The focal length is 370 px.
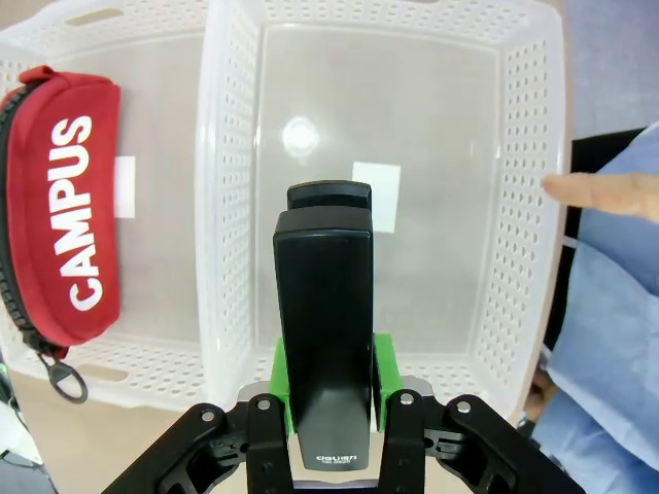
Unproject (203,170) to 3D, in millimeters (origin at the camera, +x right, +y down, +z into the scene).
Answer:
(-71, -47, 198)

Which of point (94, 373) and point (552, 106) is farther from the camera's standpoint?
point (94, 373)

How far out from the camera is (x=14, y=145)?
0.168m

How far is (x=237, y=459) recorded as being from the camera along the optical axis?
0.104 meters

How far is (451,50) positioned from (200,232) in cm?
22.4

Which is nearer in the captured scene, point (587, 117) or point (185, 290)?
point (185, 290)

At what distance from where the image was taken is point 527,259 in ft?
0.748

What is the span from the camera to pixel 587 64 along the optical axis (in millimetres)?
1054

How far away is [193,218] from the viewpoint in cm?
27.9

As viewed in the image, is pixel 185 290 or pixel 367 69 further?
pixel 185 290

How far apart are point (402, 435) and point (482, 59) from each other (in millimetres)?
273

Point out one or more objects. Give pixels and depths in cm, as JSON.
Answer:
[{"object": "pouch", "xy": [61, 205], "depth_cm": 21.9}, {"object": "small black stapler", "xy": [324, 330], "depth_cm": 10.8}]

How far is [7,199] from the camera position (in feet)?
0.567

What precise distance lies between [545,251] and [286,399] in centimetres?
18.7

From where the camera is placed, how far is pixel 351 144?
10.47 inches

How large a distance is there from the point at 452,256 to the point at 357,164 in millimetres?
103

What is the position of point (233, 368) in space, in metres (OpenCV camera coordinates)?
(-0.069, 0.082, 0.253)

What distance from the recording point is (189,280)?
290mm
